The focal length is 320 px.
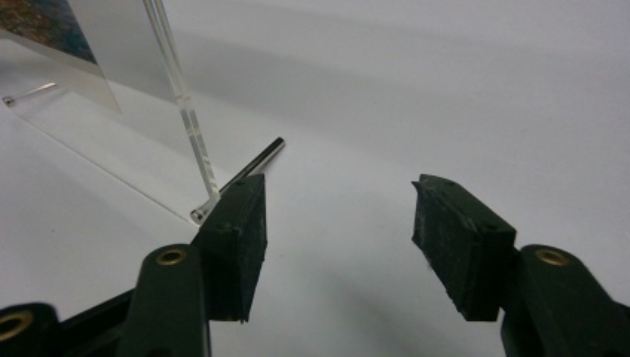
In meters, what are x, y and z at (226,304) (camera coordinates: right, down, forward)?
(-0.020, 0.029, 0.073)

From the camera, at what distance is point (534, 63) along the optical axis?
0.209m

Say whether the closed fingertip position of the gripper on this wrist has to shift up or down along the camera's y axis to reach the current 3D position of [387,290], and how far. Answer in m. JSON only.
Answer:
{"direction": "down", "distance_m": 0.041}

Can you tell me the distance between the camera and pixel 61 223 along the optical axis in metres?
0.184

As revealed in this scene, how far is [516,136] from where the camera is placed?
6.89 inches

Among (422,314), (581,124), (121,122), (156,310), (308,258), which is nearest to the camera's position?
(156,310)

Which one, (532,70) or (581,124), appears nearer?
(581,124)

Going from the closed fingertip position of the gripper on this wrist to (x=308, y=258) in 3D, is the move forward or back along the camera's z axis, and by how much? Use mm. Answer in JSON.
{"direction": "forward", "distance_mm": 37}

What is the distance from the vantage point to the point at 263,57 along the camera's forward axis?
0.263 metres

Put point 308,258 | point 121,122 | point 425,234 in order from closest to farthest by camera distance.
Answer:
1. point 425,234
2. point 308,258
3. point 121,122

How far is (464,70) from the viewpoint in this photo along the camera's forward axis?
0.705ft

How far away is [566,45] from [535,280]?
22.8 centimetres

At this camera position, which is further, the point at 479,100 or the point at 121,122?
the point at 121,122

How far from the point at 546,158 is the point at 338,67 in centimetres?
14.4

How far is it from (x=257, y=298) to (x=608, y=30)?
281 mm

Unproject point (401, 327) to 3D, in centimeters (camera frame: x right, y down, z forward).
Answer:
(3.4, 5.9, 12.6)

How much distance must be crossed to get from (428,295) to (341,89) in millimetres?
143

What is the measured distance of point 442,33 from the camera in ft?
0.806

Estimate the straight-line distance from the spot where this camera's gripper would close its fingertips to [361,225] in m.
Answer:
0.049

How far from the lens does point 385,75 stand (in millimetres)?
225

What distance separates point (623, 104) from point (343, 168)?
0.519 ft

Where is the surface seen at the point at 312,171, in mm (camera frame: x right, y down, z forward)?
(-1, -3, 181)

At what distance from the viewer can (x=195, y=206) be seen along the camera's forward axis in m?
0.178

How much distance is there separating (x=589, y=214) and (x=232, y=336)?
0.164 m

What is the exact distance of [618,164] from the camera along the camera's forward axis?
0.156 m

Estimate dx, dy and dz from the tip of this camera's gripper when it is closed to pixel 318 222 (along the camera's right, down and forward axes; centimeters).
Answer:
(-0.7, 1.5, 4.8)

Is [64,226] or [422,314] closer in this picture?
[422,314]
